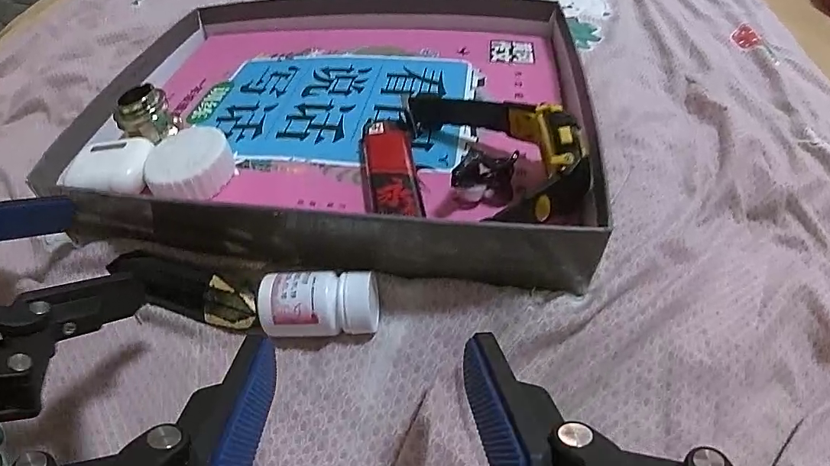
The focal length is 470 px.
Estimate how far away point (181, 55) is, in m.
0.350
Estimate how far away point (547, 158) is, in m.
0.182
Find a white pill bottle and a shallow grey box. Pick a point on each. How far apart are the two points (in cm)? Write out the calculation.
White pill bottle: at (321, 303), depth ≈ 18.0 cm
Shallow grey box: at (348, 244), depth ≈ 18.8 cm
Gap in the image plane ≈ 2.5 cm
Depth gap = 18.8 - 18.0 = 0.8 cm
Straight-line distance = √(gap in the image plane² + depth gap²) = √(2.5² + 0.8²) = 2.6 cm
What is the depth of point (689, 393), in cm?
14.1
